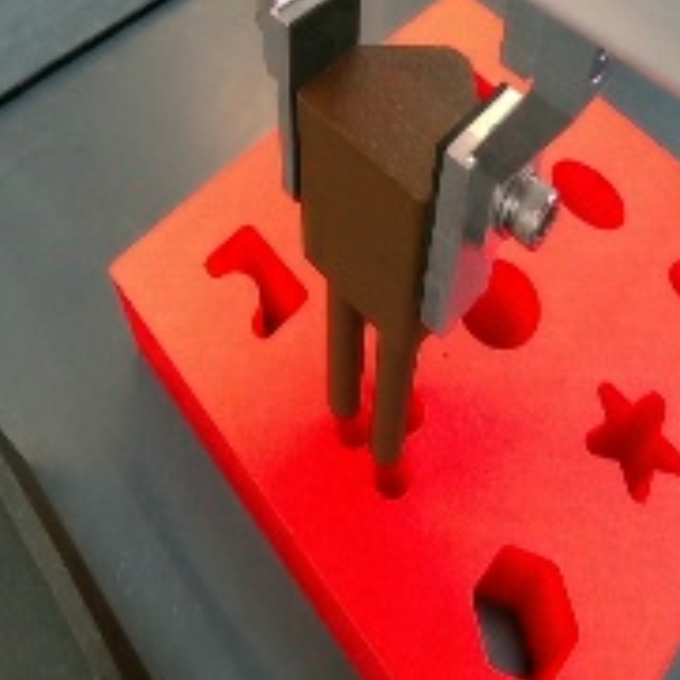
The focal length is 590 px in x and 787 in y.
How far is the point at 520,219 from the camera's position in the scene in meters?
0.11

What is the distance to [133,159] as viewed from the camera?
341mm

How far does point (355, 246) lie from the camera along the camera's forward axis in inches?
5.43

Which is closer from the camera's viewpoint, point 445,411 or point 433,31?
point 445,411

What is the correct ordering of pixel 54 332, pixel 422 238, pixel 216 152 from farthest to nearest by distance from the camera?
pixel 216 152 > pixel 54 332 > pixel 422 238

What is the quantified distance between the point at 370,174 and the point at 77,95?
30.2 centimetres

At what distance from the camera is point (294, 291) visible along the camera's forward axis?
0.837ft

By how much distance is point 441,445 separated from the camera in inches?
8.62

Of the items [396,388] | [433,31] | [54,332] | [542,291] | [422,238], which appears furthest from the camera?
[433,31]

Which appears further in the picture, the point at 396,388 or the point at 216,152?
the point at 216,152

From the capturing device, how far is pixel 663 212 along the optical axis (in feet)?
0.89

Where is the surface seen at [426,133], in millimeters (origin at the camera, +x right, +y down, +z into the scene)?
(19, -33, 126)

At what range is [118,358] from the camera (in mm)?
288

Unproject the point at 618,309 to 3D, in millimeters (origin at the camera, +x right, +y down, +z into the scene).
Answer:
(117, -10, 247)

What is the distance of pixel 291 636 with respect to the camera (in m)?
0.24

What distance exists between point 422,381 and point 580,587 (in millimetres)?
78

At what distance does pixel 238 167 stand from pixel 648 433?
196mm

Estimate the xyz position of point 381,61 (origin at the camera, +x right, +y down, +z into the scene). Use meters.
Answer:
(0.010, -0.049, 0.137)

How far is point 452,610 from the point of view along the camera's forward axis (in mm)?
195

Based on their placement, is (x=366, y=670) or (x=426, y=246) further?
(x=366, y=670)

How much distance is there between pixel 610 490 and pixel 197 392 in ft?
0.51

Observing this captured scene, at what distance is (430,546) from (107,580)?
0.448 ft

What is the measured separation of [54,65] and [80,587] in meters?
0.27
